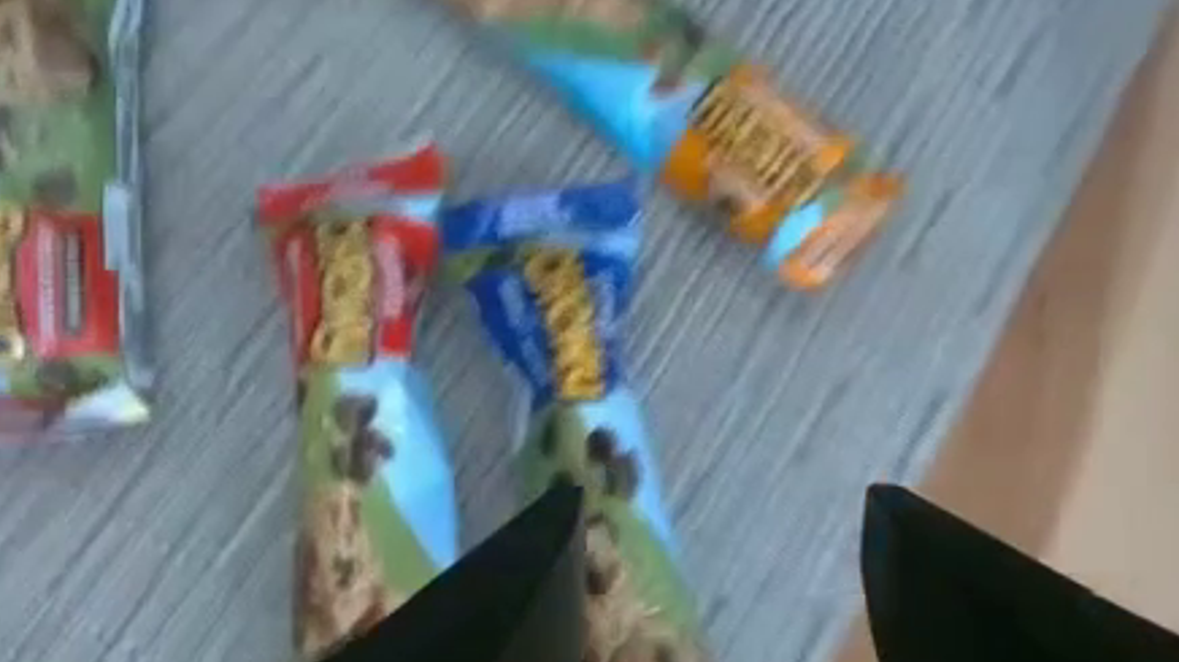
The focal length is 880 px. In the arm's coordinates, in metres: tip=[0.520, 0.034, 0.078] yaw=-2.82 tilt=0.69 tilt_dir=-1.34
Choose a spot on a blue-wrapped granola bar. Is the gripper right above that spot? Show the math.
Blue-wrapped granola bar: pixel (585, 466)
Spot straight below the gripper: (667, 573)
Error right in the image ≈ -0.015 m
Error up in the image ≈ 0.020 m
Image right, in the arm's axes = (cos(yaw), sin(yaw)) = (cos(-2.82), sin(-2.82)) = (-0.949, -0.316)
Image up, in the arm's axes = (-sin(yaw), cos(yaw)) = (0.316, -0.949)
Move = error right × image right + error up × image up = -0.015 × (-0.949, -0.316) + 0.020 × (0.316, -0.949) = (0.021, -0.014) m
New position = tip + move = (0.520, 0.034) + (0.021, -0.014) = (0.541, 0.020) m
Distance to move = √(0.021² + (-0.014)²) = 0.025 m
Lined up (within 0.02 m)? 0.025 ≥ 0.02, so no
